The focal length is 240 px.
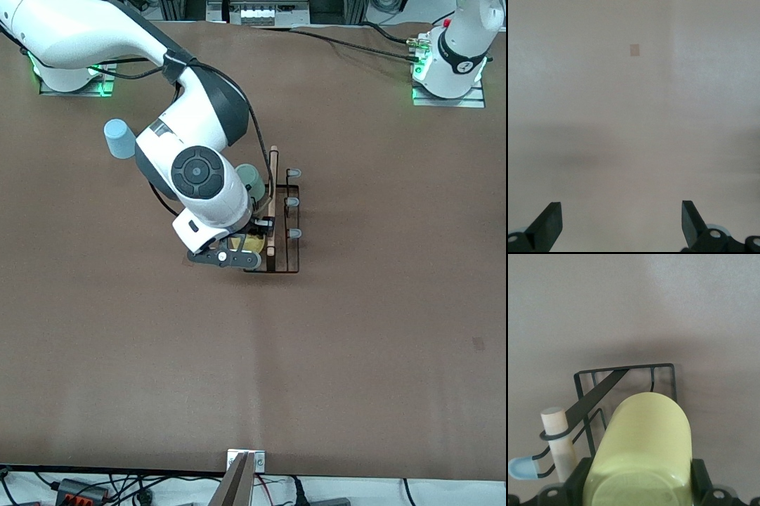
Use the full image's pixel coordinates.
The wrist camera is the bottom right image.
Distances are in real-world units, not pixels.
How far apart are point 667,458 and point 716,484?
0.864ft

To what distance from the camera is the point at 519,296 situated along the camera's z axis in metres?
0.32

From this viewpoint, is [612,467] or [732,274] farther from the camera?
[732,274]

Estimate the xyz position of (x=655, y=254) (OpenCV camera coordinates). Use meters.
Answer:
(0.025, -0.143, 0.273)

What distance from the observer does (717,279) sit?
10.44 inches

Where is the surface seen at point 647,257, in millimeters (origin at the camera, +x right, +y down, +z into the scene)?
(16, -140, 276)

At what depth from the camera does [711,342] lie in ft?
0.94

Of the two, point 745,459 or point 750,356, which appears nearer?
point 750,356

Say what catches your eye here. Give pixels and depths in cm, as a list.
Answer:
- yellow cup (645, 457): 11.9 cm
- holder (598, 392): 22.9 cm

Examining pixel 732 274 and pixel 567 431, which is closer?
pixel 567 431

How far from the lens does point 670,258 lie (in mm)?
271

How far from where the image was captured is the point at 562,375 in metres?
0.34

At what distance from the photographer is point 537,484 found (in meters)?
0.41

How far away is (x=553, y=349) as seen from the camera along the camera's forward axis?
0.34 m

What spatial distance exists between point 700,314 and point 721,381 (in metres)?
0.09

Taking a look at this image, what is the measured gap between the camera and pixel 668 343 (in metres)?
0.30

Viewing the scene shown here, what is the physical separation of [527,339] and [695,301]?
0.740ft

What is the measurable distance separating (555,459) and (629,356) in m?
0.18
